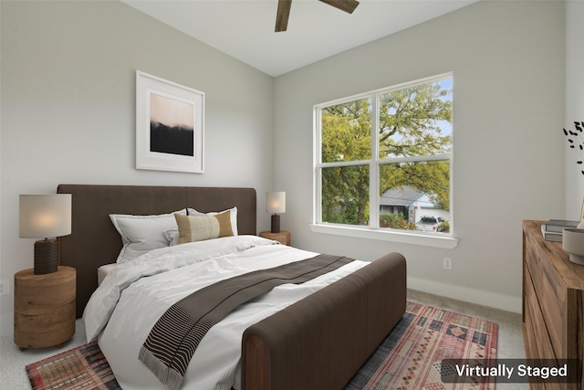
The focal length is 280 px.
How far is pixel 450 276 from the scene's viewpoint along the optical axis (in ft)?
9.55

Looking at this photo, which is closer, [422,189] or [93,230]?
[93,230]

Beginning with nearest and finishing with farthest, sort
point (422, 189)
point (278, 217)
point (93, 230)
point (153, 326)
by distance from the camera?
point (153, 326)
point (93, 230)
point (422, 189)
point (278, 217)

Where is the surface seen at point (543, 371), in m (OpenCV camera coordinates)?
(0.95, 0.67, 1.05)

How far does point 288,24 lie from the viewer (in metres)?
3.11

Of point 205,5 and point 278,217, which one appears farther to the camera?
point 278,217

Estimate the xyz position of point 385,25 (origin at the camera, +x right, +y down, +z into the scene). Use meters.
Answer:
(1.04, -1.90, 3.11)

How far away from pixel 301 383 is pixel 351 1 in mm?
2798

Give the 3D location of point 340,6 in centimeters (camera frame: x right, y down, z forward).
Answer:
(43, -167, 247)

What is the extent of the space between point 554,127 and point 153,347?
3.37m

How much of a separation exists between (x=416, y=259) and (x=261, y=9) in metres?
3.15

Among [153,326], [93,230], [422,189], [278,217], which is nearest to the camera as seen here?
[153,326]

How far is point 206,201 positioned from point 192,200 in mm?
186

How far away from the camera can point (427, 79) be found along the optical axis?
307 centimetres

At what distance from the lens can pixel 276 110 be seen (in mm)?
4441

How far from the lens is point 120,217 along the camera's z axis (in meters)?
2.53

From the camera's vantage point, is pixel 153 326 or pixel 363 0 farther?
pixel 363 0

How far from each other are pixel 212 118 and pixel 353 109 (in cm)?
186

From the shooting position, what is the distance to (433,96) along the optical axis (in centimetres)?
309

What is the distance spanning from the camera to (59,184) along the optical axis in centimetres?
237

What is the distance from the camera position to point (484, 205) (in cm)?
271

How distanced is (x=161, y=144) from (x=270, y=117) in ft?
6.17

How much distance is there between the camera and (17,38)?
2.16 m
